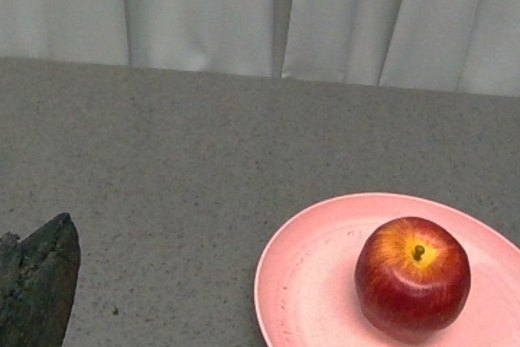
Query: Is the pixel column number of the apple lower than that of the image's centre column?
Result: No.
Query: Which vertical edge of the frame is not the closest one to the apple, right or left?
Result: Left.
